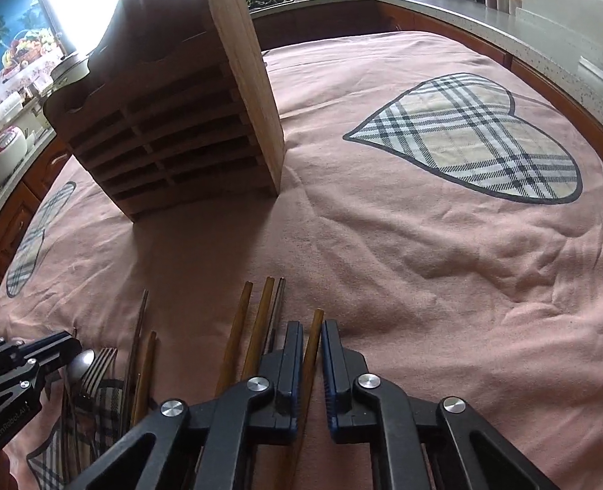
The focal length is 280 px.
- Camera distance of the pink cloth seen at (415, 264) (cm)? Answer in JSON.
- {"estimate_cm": 13.1}
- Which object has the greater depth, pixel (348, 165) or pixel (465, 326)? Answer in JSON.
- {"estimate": "pixel (348, 165)"}
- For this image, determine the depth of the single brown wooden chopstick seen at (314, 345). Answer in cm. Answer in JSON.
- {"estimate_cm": 11.7}
